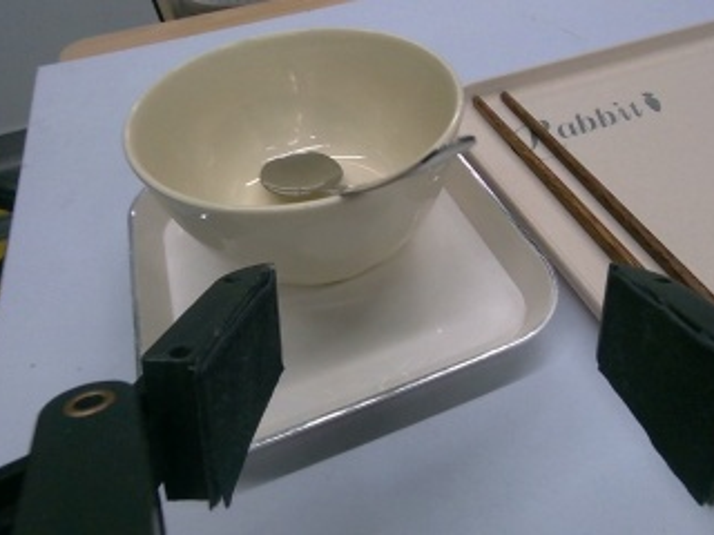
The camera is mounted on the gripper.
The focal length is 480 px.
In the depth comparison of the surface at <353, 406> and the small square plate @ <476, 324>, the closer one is the surface at <353, 406>.
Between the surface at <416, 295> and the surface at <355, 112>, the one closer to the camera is the surface at <416, 295>.
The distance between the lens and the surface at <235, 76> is 212 mm.
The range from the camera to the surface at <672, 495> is 138 mm.
